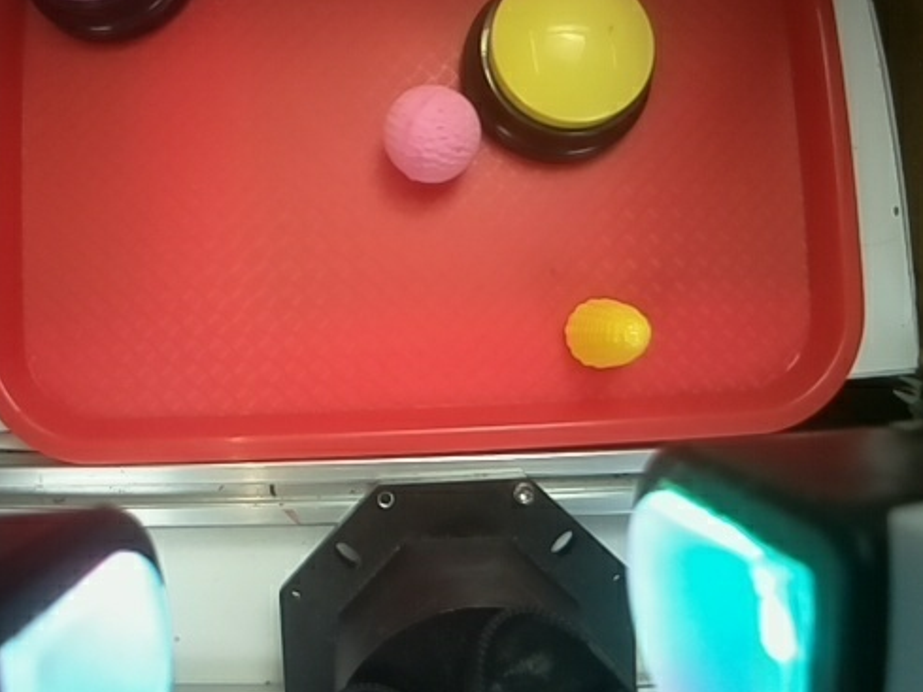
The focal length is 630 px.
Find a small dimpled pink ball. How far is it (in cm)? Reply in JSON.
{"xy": [433, 134], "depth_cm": 25.7}
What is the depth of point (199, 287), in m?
0.283
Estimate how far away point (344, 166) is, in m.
0.287
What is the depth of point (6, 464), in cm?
27.6
